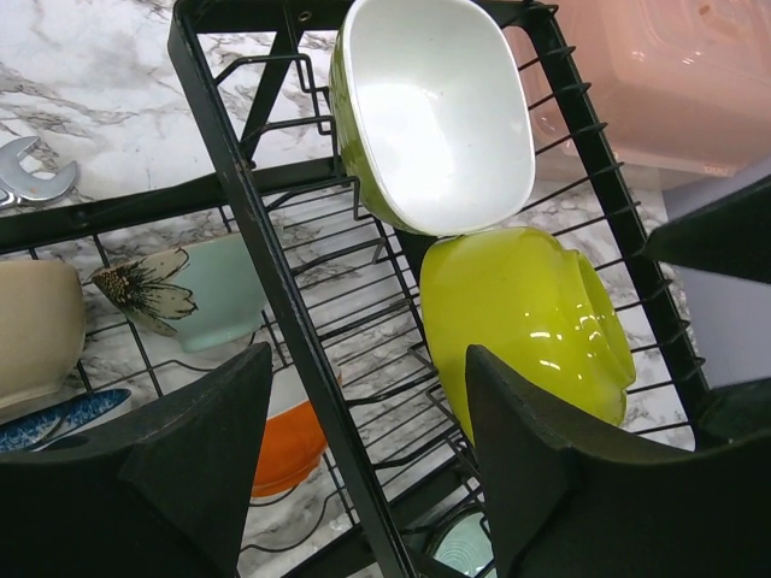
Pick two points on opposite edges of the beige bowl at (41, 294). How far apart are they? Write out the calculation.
Real size ~ 7.2 cm
Opposite edges: (42, 260), (42, 395)
Apparent size = 395 - 260 = 135 px
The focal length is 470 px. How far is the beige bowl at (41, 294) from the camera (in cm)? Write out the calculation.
Depth = focal length * real size / apparent size = 470 * 7.2 / 135 = 25.1 cm
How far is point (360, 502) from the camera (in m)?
0.152
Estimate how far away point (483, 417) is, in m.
0.120
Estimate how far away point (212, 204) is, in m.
0.345
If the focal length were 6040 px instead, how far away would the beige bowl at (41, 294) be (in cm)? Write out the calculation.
Depth = focal length * real size / apparent size = 6040 * 7.2 / 135 = 322.1 cm
